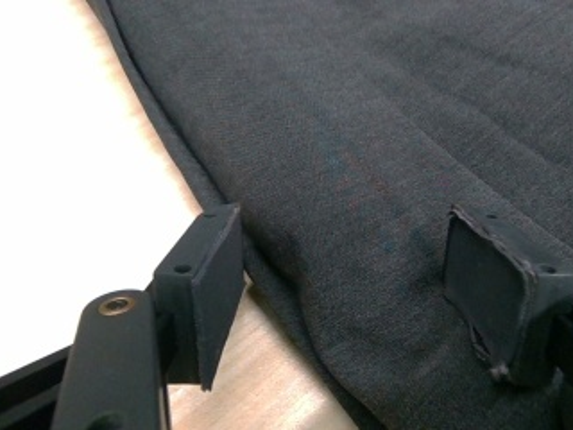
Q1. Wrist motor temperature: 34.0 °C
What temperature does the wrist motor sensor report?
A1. The wrist motor sensor reports 34.0 °C.

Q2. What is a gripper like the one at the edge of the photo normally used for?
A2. Grasping and holding things

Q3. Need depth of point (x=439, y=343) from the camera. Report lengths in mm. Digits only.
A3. 87

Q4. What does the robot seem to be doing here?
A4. Handling a piece of cloth

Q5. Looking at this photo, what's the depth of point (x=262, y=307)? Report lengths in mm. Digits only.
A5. 111

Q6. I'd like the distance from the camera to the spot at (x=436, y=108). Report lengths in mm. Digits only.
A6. 148

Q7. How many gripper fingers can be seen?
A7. Two

